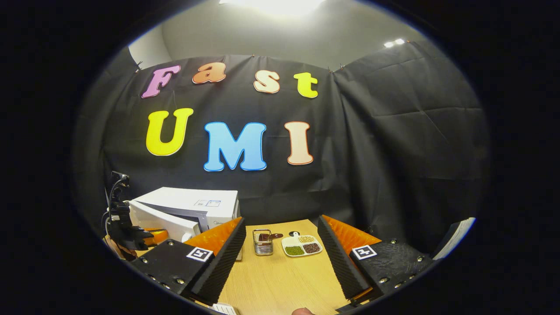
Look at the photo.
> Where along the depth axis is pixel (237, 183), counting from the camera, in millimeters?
Maybe 728 millimeters.
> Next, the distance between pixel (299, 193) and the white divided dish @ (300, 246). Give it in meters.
That's roughly 0.409 meters.
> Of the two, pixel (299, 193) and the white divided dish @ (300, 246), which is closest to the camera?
the white divided dish @ (300, 246)
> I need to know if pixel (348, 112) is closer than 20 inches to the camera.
Nope
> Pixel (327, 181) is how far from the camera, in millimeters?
It's 870 millimeters away.
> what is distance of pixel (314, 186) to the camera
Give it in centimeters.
That's 85.3 centimeters.
